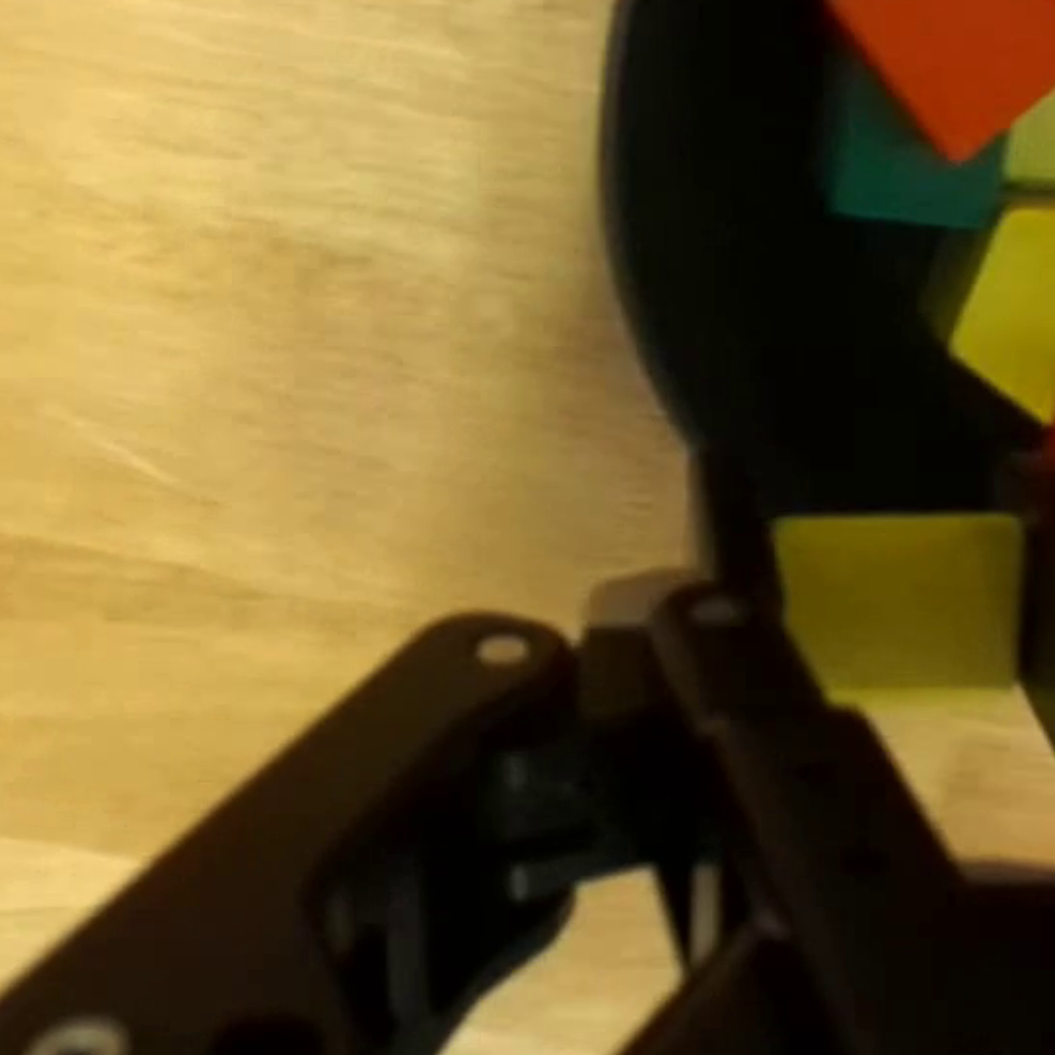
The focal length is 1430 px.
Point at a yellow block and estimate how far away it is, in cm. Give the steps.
Pixel: (900, 600)
Opposite edges: (896, 516), (901, 694)
Span in pixels = √((901 − 896)² + (694 − 516)²) = 178 px
Physical span ≈ 1.9 cm
Depth = focal length × physical span / span in pixels = 1430 × 1.9 / 178 = 15.3 cm
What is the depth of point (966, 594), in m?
0.159
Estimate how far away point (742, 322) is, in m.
0.249
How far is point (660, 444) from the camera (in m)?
0.293
